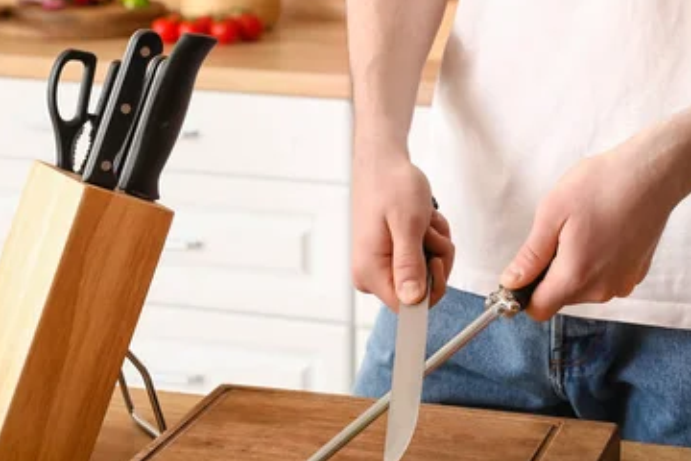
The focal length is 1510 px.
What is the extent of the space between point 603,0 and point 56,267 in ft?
1.58

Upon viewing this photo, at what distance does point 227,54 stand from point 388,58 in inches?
52.5

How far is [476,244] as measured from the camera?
1275mm

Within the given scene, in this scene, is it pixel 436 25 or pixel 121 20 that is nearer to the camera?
pixel 436 25

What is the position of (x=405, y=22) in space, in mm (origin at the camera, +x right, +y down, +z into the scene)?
(51, -176, 1273)

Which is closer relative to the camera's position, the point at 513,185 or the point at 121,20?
the point at 513,185

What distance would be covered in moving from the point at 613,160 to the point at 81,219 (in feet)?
1.19

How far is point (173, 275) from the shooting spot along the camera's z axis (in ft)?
8.22

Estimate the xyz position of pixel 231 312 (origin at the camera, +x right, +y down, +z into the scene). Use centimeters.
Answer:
(-19, 13, 250)

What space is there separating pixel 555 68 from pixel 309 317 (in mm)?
1286

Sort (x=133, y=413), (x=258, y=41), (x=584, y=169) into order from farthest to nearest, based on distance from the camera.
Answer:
(x=258, y=41) > (x=133, y=413) > (x=584, y=169)

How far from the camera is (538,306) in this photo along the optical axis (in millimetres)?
1001

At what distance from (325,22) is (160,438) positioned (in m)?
1.94

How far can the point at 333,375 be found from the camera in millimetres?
2465

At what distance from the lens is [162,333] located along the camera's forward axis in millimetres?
2531

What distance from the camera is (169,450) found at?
3.45 feet

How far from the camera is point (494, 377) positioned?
123cm

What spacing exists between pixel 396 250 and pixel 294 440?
151 millimetres

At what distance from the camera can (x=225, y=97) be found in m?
2.42

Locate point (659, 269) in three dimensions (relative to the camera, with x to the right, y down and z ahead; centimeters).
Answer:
(25, 3, 120)

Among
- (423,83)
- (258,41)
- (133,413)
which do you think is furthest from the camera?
(258,41)

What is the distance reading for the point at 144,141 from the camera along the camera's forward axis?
105 centimetres
